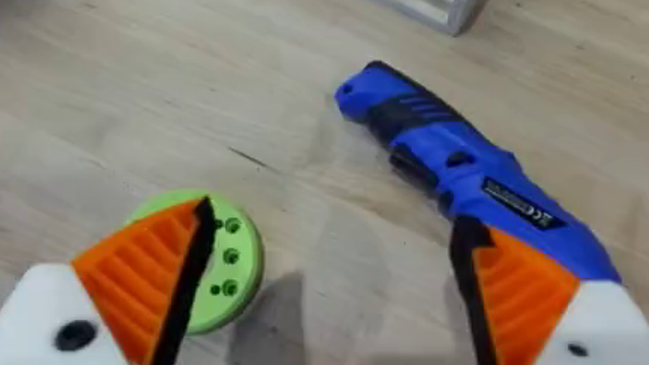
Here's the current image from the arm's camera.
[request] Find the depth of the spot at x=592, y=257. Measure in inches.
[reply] Roughly 11.4 inches.
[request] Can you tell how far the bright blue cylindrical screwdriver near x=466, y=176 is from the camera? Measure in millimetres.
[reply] Roughly 322 millimetres.
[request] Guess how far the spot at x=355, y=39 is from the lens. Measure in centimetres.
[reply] Roughly 40.0 centimetres.
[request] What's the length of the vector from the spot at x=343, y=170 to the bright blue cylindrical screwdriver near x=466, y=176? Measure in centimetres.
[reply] Roughly 8.4 centimetres.
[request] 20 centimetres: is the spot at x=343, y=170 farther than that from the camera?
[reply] Yes.
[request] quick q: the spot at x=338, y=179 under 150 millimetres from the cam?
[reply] No.
